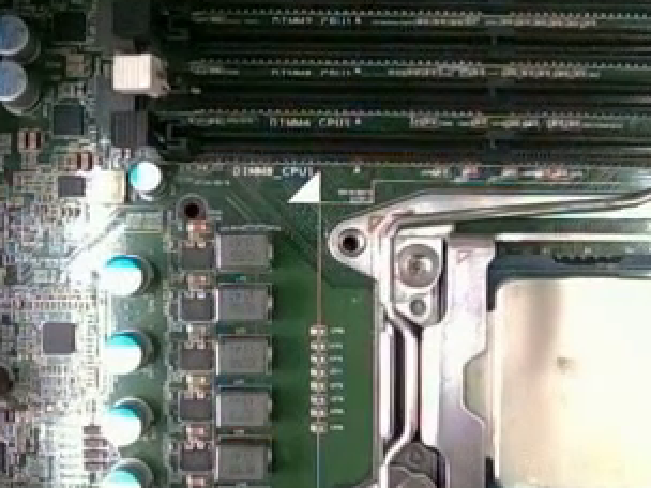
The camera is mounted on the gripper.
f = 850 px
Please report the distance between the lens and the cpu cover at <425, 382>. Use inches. 6.5 inches
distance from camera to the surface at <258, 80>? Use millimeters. 171 millimeters
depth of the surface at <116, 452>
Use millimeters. 168 millimeters
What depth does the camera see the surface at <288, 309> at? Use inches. 6.7 inches
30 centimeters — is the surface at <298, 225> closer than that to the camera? yes
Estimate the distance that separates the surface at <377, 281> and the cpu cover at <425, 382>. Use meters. 0.022 meters
